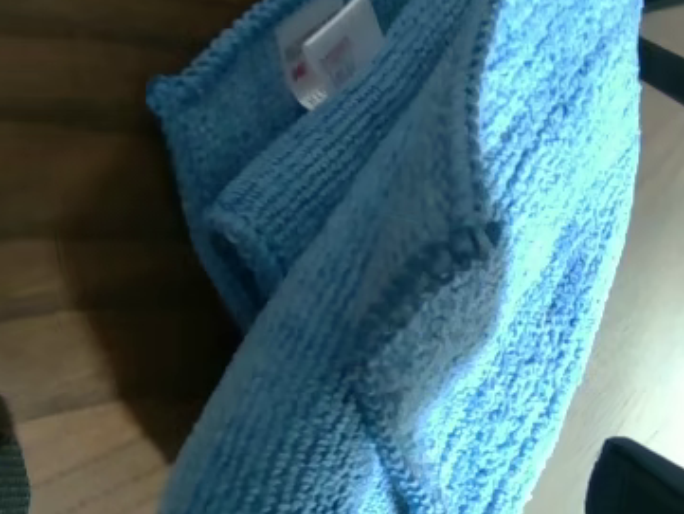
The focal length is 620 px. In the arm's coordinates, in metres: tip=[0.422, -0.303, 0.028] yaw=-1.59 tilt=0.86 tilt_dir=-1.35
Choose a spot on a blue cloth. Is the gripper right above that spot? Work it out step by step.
Blue cloth: pixel (408, 213)
Spot straight below the gripper: (297, 467)
Error right in the picture ≈ 0.017 m
Error up in the picture ≈ 0.038 m
Picture right, in the arm's axes = (cos(yaw), sin(yaw)) = (cos(-1.59), sin(-1.59)) = (-0.019, -1.000)
Picture up, in the arm's axes = (-sin(yaw), cos(yaw)) = (1.000, -0.019)
Move = error right × picture right + error up × picture up = 0.017 × (-0.019, -1.000) + 0.038 × (1.000, -0.019) = (0.038, -0.018) m
New position = tip + move = (0.422, -0.303) + (0.038, -0.018) = (0.460, -0.321) m
Distance to move = √(0.038² + (-0.018)²) = 0.042 m
Lined up (within 0.02 m)? 0.042 ≥ 0.02, so no
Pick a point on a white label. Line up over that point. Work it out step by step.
White label: pixel (342, 48)
Spot straight below the gripper: (297, 467)
Error right in the picture ≈ 0.034 m
Error up in the picture ≈ 0.064 m
Picture right, in the arm's axes = (cos(yaw), sin(yaw)) = (cos(-1.59), sin(-1.59)) = (-0.019, -1.000)
Picture up, in the arm's axes = (-sin(yaw), cos(yaw)) = (1.000, -0.019)
Move = error right × picture right + error up × picture up = 0.034 × (-0.019, -1.000) + 0.064 × (1.000, -0.019) = (0.063, -0.035) m
New position = tip + move = (0.422, -0.303) + (0.063, -0.035) = (0.485, -0.338) m
Distance to move = √(0.063² + (-0.035)²) = 0.072 m
Already lined up (within 0.02 m)? 0.072 ≥ 0.02, so no
